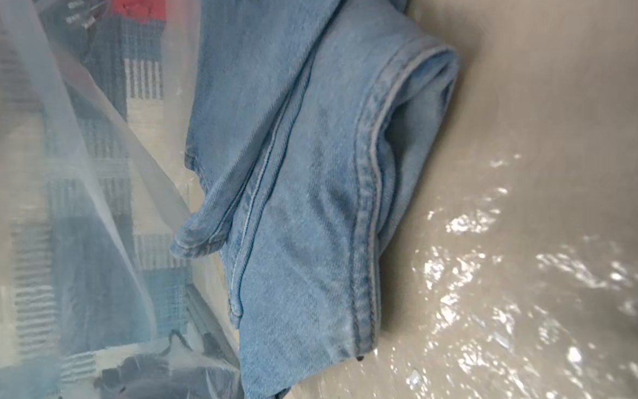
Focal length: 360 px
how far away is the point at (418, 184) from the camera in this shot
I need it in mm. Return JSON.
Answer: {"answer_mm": 165}
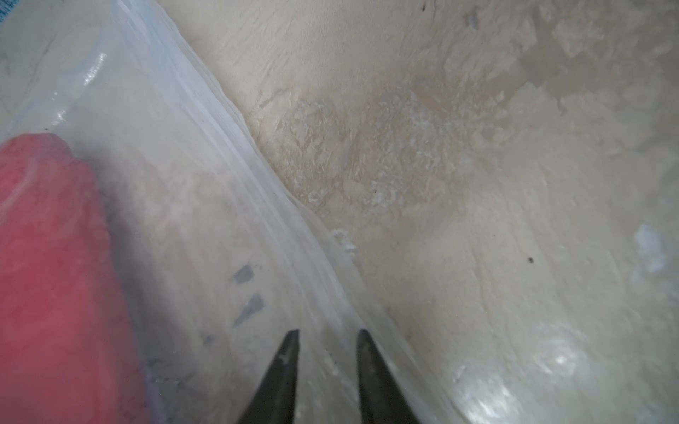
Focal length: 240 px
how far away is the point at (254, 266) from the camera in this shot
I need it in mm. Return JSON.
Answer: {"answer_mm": 129}
